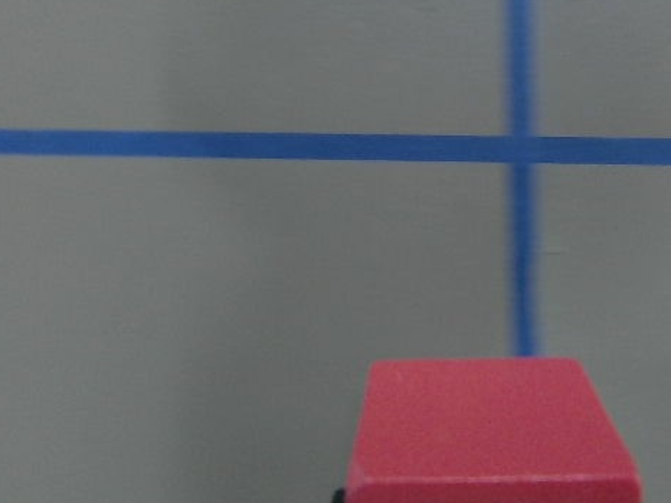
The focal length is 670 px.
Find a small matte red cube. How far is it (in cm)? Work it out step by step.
Location: (458, 434)
Edge pixels: (357, 434), (617, 434)
Span in pixels = 617 - 357 = 260 px
Physical span ≈ 4.9 cm
Depth = focal length · physical span / span in pixels = 670 · 4.9 / 260 = 12.6 cm
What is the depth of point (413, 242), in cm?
25.6
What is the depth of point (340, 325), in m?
0.259
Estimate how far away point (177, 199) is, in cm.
25.9
